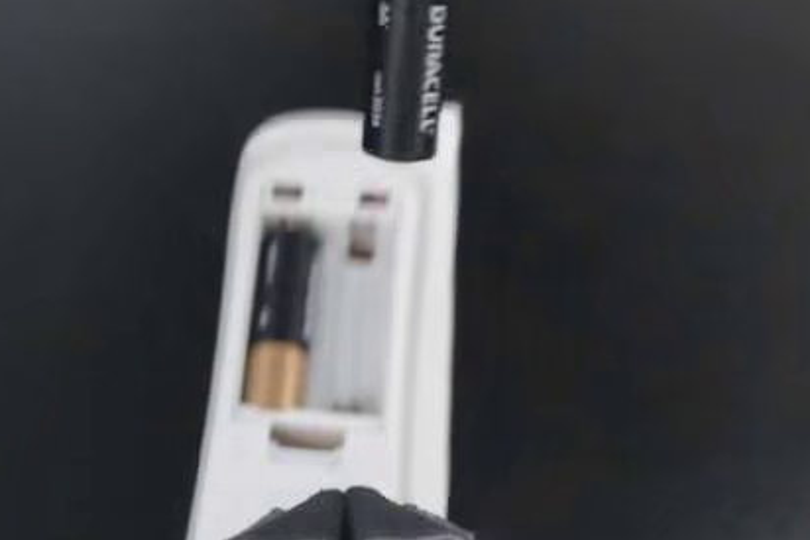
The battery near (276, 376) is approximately 1.3 centimetres in width.
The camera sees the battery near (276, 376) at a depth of 28.0 centimetres.
